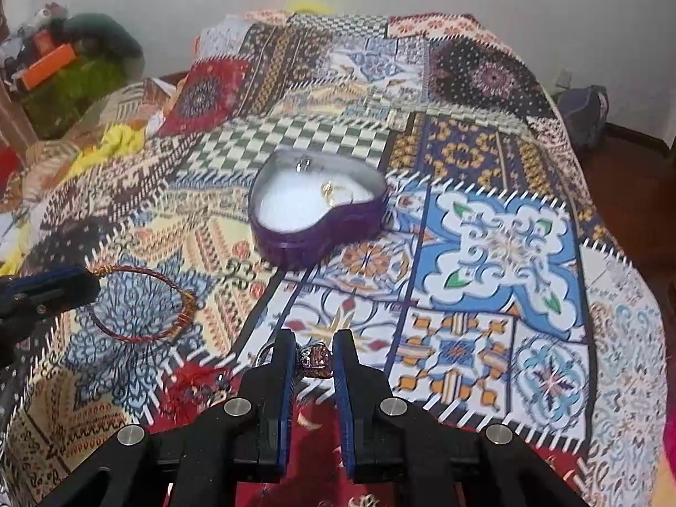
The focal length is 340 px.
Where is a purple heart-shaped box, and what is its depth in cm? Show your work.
Position in the image: (351, 221)
Endpoints: (248, 203), (382, 222)
Size in pixels = √((382 − 248)² + (222 − 203)²) = 135 px
Real size ≈ 9.3 cm
Distance = focal length × real size / size in pixels = 340 × 9.3 / 135 = 23.4 cm
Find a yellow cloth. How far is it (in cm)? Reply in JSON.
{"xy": [119, 141], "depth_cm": 62.2}
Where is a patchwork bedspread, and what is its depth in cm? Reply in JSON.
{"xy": [496, 301], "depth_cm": 18.4}
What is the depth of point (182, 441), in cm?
6.7
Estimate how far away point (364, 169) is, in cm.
25.2
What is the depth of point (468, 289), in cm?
20.0
